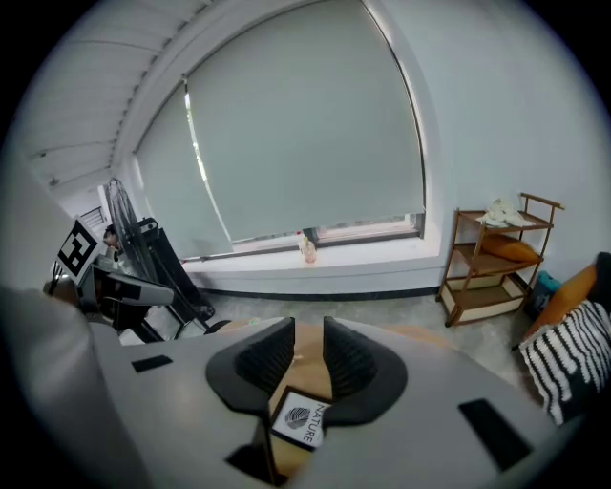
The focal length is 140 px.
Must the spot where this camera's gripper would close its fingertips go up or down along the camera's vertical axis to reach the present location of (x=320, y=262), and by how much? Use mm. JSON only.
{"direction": "down", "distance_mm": 97}

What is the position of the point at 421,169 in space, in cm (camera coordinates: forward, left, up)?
(83.7, -84.4, 55.2)

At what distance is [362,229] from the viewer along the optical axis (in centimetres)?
146.2

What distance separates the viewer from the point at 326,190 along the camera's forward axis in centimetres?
109.5

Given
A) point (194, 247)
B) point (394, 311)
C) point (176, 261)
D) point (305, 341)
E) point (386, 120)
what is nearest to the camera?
point (305, 341)

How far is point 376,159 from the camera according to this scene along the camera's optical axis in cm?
89.9

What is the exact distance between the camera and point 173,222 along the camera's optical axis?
6.012 feet

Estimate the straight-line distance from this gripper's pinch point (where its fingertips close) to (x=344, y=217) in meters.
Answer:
1.13

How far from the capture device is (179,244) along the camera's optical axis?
2.04 metres

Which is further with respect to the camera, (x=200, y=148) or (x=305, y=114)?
(x=200, y=148)

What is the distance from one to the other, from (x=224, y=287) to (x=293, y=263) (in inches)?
42.80

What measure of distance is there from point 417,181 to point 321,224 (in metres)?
0.84

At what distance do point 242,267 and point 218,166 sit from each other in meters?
1.08

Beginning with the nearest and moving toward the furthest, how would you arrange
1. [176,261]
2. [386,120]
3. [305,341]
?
[305,341]
[386,120]
[176,261]

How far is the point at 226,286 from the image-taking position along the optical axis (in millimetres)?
1666

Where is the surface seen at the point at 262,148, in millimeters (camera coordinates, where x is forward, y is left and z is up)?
(1050, 374, 796)

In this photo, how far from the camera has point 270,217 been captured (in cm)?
133.0

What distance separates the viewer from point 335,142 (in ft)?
3.00

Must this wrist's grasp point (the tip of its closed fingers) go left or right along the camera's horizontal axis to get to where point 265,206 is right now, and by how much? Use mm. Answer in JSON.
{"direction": "left", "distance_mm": 374}

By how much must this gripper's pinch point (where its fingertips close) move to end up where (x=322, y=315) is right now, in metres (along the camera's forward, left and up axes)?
(1.092, -0.140, -0.576)

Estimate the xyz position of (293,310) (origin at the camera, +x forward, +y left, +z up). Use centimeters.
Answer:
(132.9, 13.1, -64.6)

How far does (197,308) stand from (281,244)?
4.703 ft

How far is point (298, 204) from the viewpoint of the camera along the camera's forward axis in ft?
3.95

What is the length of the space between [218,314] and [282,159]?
183.7 cm

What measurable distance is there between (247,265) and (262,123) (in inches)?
53.59

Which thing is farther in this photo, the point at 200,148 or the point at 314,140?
the point at 200,148

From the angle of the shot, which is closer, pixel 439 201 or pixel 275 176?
pixel 439 201
